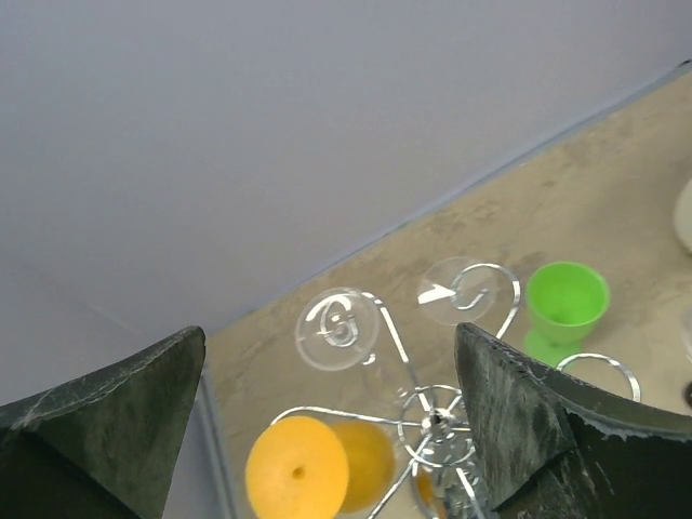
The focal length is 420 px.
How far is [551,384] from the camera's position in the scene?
8.9 cm

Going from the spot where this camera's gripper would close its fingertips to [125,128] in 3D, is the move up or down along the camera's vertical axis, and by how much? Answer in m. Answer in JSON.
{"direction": "up", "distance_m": 0.186}

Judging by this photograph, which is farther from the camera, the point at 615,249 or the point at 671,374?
the point at 615,249

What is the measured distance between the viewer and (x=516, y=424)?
95 mm

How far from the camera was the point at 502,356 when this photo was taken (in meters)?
0.109

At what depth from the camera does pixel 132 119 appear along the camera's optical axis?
0.494 m

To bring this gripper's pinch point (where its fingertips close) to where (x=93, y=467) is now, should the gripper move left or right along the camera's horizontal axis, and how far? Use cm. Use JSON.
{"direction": "left", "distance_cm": 4.3}

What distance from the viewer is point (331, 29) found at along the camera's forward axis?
519 mm

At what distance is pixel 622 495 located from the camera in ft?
0.198

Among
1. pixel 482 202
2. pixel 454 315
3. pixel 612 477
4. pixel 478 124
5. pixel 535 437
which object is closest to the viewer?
pixel 612 477

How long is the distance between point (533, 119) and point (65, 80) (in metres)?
0.724

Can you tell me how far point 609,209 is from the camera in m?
0.697

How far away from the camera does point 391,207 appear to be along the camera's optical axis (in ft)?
2.549

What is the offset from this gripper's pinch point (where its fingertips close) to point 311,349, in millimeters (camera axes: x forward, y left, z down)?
(181, 23, 43)

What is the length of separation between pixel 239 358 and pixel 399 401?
302 millimetres

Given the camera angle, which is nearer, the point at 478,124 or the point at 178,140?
the point at 178,140

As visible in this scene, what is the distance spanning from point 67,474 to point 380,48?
23.29 inches

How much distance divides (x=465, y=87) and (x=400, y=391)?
0.485 meters

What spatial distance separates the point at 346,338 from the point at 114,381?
242 mm

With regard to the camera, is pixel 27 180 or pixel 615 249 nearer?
pixel 27 180

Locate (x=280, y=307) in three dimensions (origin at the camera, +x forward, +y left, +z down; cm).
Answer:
(78.9, 13.3, 8.3)

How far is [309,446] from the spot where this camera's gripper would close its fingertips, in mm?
180

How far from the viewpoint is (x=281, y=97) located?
0.553 meters

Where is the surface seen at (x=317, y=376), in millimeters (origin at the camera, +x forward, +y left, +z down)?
(692, 56, 187)

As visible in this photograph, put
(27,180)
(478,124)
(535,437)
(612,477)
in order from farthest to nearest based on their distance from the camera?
1. (478,124)
2. (27,180)
3. (535,437)
4. (612,477)

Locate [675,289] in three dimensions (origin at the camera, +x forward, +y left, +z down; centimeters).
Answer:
(60.1, -46.8, 3.8)

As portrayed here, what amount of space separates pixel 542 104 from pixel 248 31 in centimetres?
53.8
